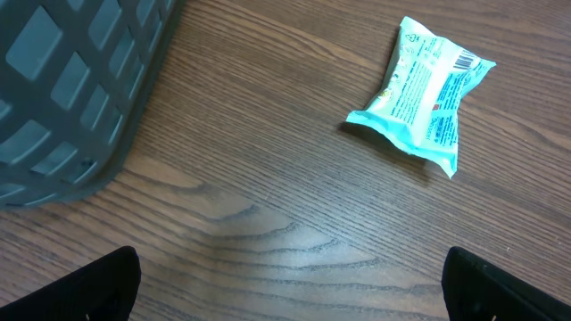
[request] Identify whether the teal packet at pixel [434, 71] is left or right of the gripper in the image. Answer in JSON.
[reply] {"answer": "right"}
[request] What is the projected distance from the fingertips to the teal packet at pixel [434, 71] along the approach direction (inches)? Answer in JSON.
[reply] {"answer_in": 6.6}
